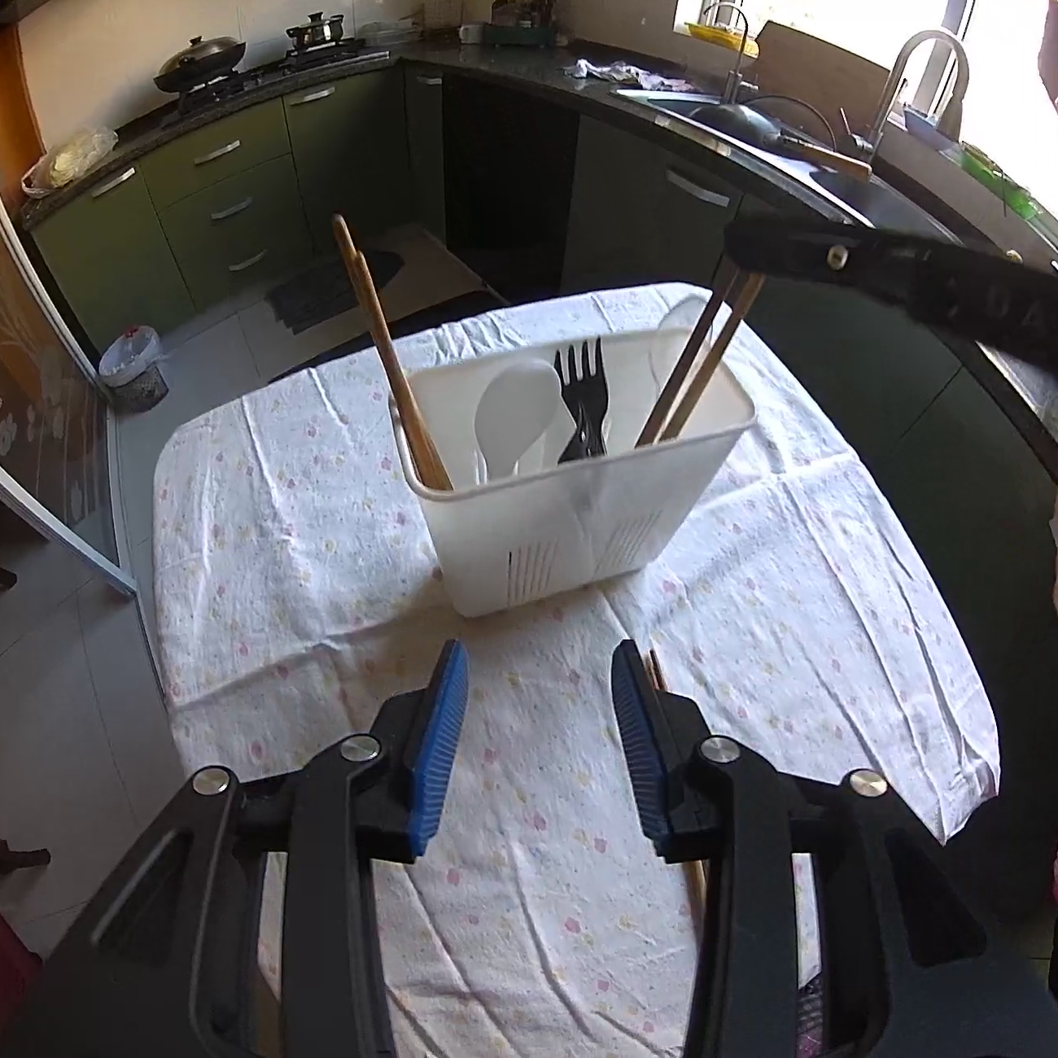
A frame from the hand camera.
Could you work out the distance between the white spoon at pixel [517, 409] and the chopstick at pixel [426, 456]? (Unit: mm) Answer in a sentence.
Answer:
As the crow flies, the white spoon at pixel [517, 409] to the chopstick at pixel [426, 456] is 50 millimeters.
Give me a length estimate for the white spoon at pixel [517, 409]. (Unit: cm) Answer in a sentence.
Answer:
The longest measurement of the white spoon at pixel [517, 409] is around 5 centimeters.
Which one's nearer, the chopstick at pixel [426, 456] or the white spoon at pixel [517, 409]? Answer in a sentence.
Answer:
The chopstick at pixel [426, 456] and the white spoon at pixel [517, 409] differ in depth, and the closer of them is the chopstick.
